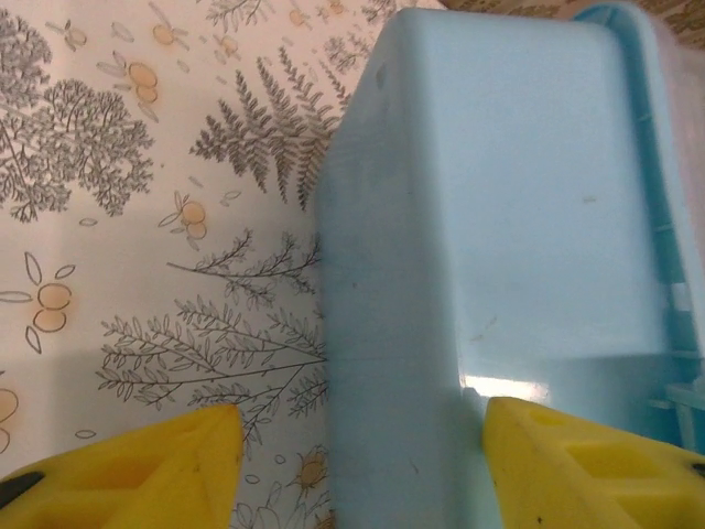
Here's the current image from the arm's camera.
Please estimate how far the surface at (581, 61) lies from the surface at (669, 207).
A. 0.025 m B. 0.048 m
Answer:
B.
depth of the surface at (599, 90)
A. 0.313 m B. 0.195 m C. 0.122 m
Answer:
C.
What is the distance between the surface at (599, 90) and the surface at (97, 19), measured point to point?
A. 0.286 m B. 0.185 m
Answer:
B.
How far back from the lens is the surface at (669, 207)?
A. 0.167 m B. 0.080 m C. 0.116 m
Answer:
C.
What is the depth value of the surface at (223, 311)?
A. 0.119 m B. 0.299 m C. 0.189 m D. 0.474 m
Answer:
C.
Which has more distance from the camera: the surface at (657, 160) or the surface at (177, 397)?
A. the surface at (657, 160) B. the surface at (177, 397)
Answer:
B.
